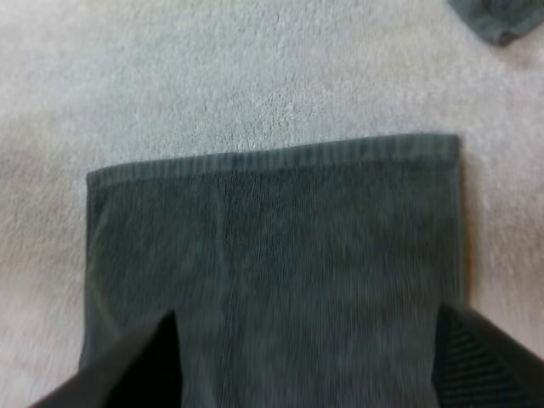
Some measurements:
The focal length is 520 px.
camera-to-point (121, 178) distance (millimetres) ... 455
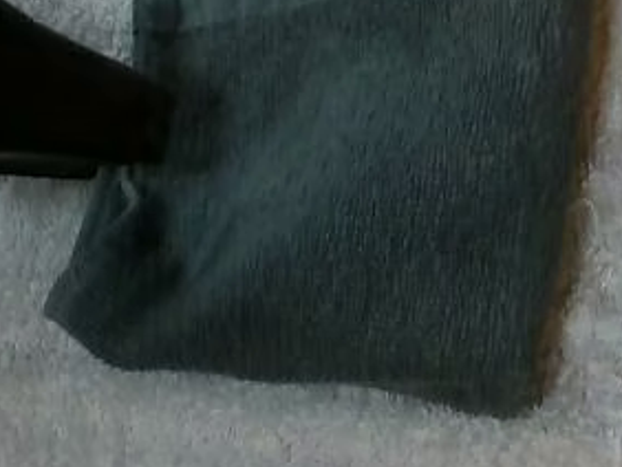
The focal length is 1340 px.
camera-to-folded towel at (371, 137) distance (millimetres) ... 351
